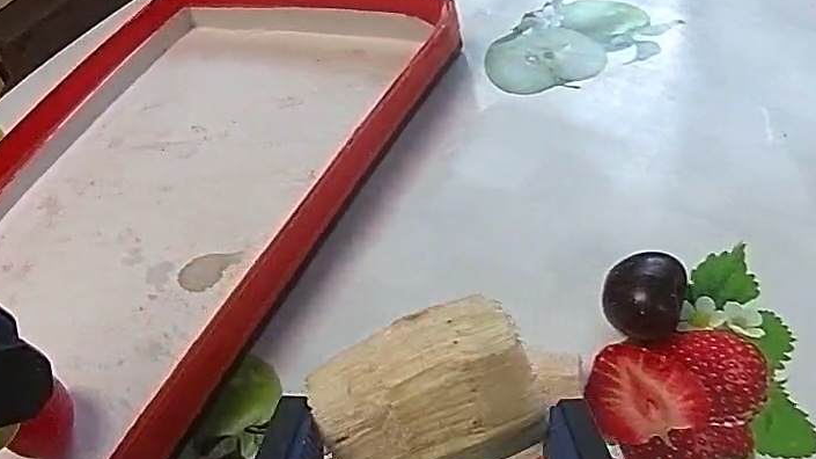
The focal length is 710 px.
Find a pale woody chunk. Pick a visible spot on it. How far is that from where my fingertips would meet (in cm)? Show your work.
Where the fingertips would meet: at (434, 430), depth ≈ 12.9 cm
Pale woody chunk: at (428, 410), depth ≈ 11.4 cm
Forward = object depth - fingertip depth = 11.4 - 12.9 = -1.5 cm
Right of the fingertips ≈ -0.1 cm
Down from the fingertips ≈ -0.8 cm
Distance = √(forward² + right² + down²) = √((-1.5)² + (-0.1)² + (-0.8)²) = 1.7 cm
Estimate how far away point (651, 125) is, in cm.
28.6
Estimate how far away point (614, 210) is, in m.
0.259
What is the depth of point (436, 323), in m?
0.121
